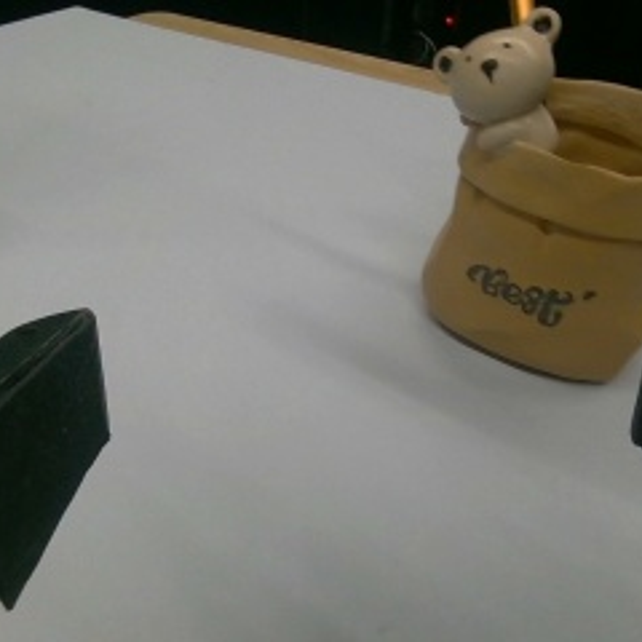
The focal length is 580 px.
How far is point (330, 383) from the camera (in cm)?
19.9
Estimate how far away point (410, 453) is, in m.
0.178
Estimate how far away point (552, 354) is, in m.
0.188
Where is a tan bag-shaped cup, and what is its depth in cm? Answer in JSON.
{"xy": [557, 260], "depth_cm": 16.8}
